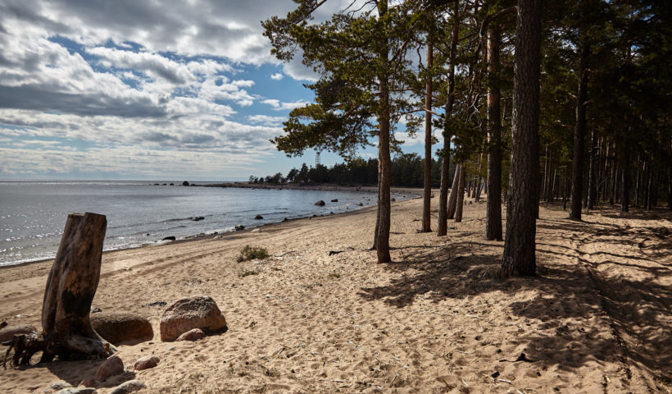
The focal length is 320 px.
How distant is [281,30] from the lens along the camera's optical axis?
1076 centimetres

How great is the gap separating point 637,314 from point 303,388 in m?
5.68

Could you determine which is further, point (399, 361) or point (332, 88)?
point (332, 88)

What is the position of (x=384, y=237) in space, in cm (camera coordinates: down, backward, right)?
(138, -1086, 166)

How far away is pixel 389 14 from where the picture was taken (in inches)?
328

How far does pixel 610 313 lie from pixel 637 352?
4.27 feet

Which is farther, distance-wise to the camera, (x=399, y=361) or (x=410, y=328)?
(x=410, y=328)

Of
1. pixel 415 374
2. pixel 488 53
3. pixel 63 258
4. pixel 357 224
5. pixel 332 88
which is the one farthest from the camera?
pixel 357 224

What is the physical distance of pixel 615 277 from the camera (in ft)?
23.6

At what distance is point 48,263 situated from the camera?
51.9ft

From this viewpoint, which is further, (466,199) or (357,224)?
(466,199)

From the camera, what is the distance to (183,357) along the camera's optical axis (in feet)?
17.0

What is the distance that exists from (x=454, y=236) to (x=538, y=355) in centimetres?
952

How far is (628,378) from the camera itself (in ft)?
12.0

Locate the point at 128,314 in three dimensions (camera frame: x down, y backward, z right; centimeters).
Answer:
(255, -690, -451)

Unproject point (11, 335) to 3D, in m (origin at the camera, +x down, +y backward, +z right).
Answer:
(2.70, -6.23, -6.36)

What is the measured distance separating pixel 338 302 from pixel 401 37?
715 cm

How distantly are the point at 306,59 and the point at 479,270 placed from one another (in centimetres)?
864

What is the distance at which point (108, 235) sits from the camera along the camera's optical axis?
25391 mm

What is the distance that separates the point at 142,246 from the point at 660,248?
25098 millimetres

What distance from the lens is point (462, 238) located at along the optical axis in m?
12.9

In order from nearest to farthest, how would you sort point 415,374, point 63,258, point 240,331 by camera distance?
point 415,374
point 63,258
point 240,331

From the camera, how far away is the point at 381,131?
34.7ft
